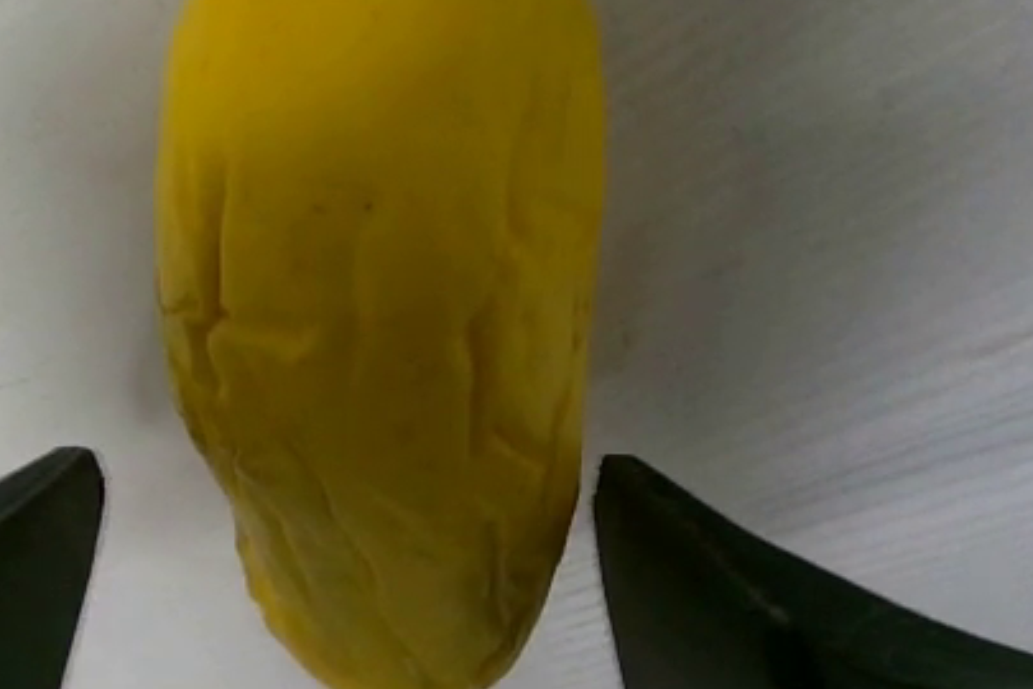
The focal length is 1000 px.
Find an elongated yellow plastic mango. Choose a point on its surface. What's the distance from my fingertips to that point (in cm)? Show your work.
Where the fingertips would meet: pixel (343, 475), depth ~ 14.9 cm
Elongated yellow plastic mango: pixel (383, 133), depth ~ 8.8 cm
Forward = object depth - fingertip depth = 8.8 - 14.9 = -6.1 cm
Right of the fingertips ~ 0.6 cm
Down from the fingertips ~ -3.7 cm
Distance = sqrt(forward**2 + right**2 + down**2) = sqrt((-6.1)**2 + 0.6**2 + (-3.7)**2) = 7.2 cm
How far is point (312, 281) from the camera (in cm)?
9.5
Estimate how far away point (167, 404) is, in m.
0.16
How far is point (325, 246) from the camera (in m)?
0.09
